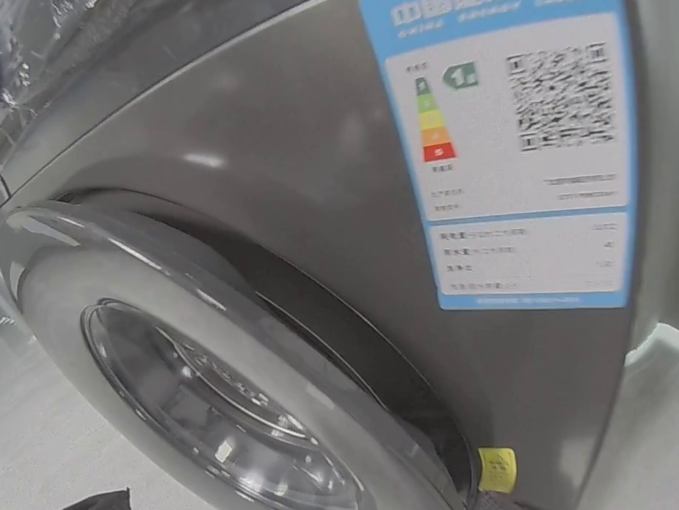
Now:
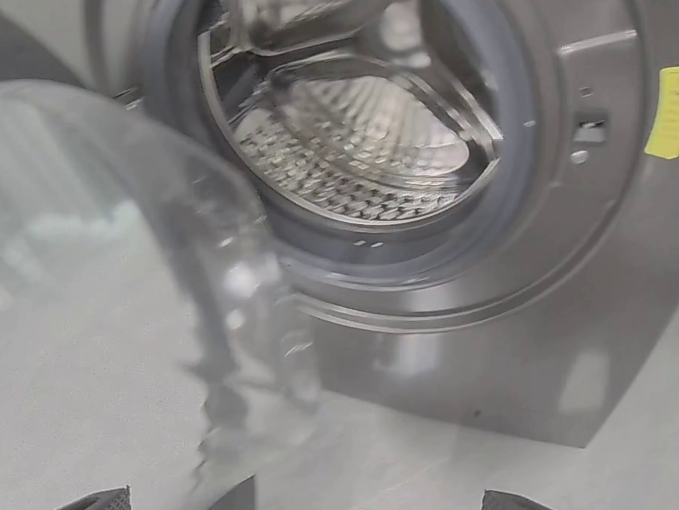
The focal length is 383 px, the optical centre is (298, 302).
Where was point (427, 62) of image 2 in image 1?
hidden
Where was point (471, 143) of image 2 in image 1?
hidden
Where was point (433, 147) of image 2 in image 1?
hidden
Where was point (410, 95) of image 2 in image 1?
hidden
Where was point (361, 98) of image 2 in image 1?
hidden
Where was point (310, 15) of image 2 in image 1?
hidden
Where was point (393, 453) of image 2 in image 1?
out of view
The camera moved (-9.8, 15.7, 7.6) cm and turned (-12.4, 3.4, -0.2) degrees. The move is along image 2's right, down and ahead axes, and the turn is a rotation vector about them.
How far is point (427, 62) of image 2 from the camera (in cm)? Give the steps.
Match in image 1: hidden, so can't triangulate
Depth by eye ≈ 44.3 cm
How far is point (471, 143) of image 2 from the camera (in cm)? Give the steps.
Match in image 1: hidden, so can't triangulate
Depth by eye ≈ 50.1 cm
